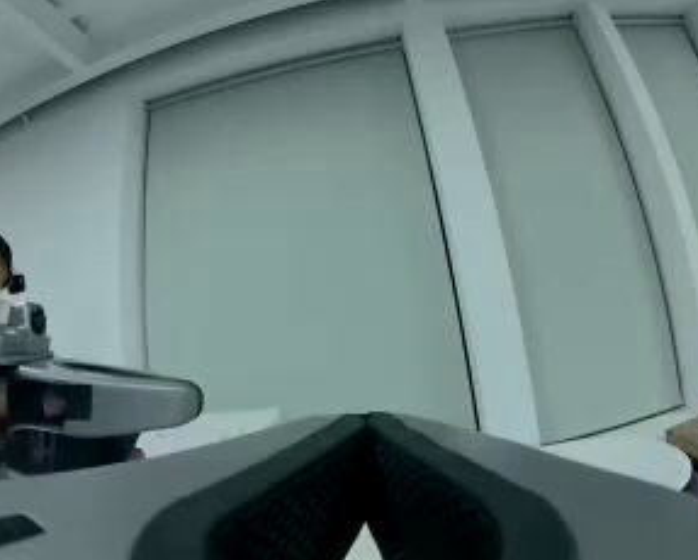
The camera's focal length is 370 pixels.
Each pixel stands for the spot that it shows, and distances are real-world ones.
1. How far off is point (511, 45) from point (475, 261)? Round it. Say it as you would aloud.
One hundred thirty-six centimetres
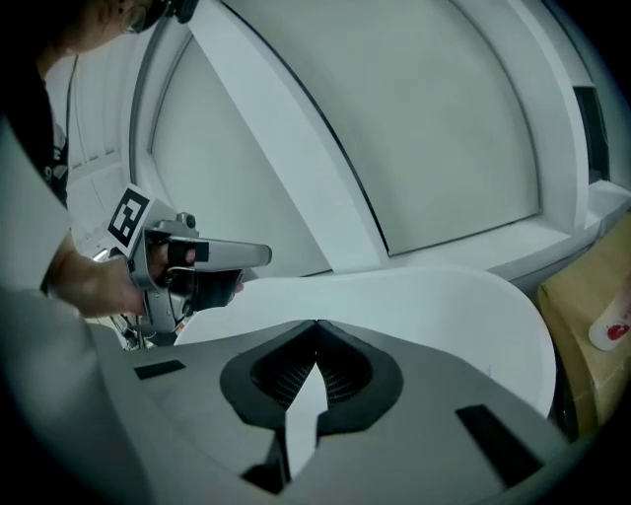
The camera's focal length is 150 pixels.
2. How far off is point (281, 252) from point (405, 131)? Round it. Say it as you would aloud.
Ninety centimetres
